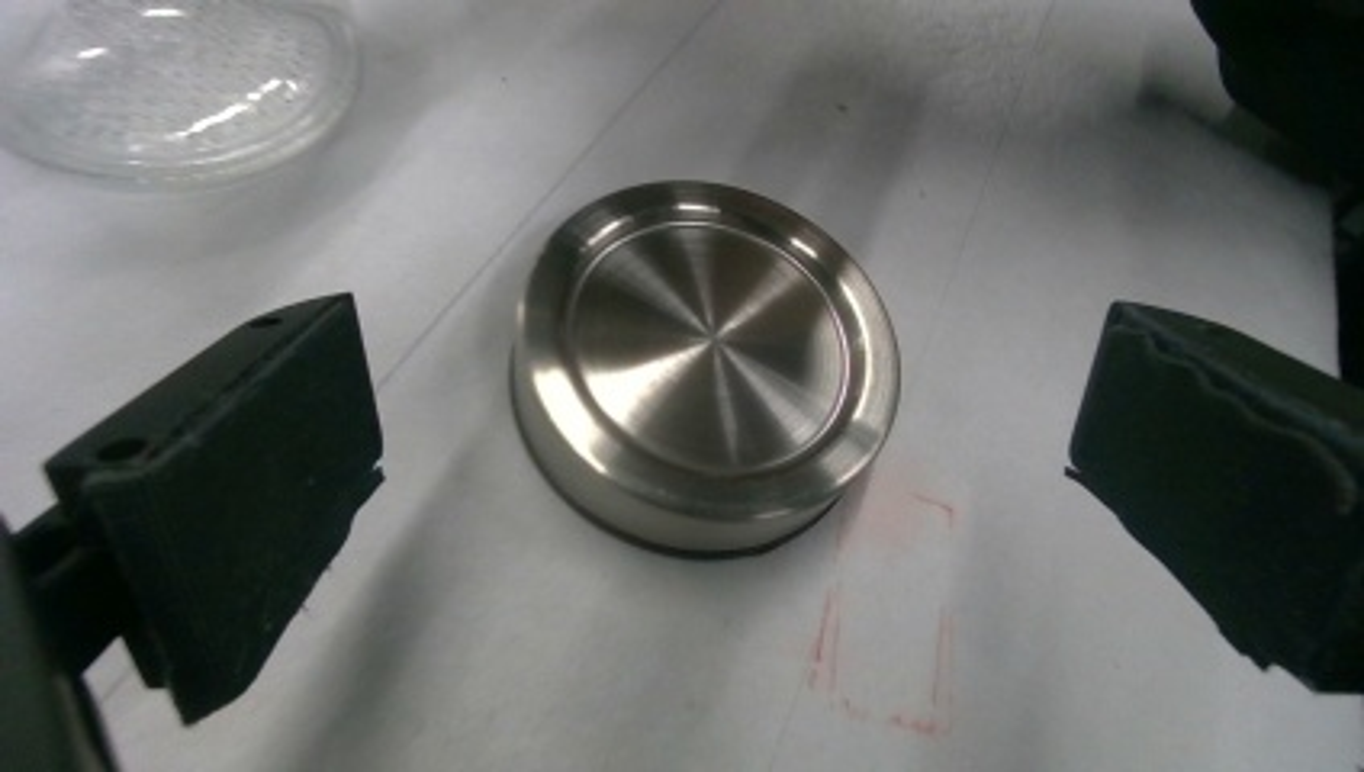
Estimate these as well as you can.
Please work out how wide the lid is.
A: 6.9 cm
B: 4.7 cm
A
